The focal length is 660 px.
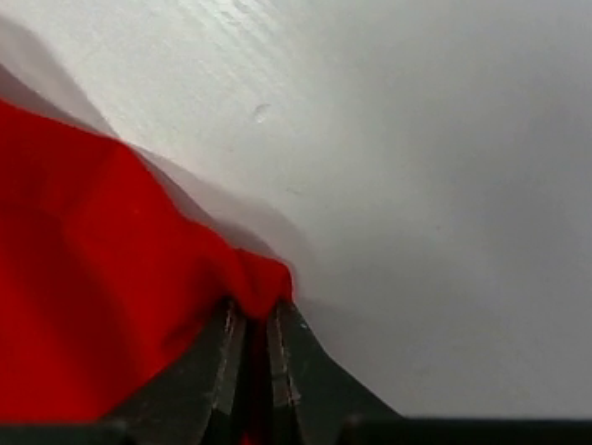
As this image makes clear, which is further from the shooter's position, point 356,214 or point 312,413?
point 356,214

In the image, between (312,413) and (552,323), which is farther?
(552,323)

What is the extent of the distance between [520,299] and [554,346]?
1.3 centimetres

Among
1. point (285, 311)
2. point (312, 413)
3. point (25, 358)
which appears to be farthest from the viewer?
point (25, 358)

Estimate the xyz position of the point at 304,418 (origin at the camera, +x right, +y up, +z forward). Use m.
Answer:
(0.001, -0.024, 0.081)

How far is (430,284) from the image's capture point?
14.5 centimetres

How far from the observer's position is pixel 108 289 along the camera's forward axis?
15.2 cm

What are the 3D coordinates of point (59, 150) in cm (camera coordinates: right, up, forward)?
(-5.2, 1.6, 14.1)

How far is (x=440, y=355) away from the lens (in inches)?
5.89

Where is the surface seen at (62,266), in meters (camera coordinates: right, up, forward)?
(-0.054, -0.010, 0.150)

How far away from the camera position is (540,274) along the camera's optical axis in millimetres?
143

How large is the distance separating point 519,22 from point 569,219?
0.041 meters

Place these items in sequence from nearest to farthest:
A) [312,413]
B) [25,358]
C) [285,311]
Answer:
[312,413]
[285,311]
[25,358]

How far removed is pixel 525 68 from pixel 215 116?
6.3 centimetres

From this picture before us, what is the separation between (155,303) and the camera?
0.150 meters

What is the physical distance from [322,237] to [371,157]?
2.0 centimetres

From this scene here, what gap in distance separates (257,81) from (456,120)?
1.63 inches

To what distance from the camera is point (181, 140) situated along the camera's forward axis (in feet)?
0.463

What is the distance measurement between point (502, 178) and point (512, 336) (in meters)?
0.035

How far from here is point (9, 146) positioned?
141 millimetres

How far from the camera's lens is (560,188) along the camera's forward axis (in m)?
0.137

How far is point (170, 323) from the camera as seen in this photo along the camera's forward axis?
15.0 centimetres

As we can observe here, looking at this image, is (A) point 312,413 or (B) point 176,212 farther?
(B) point 176,212
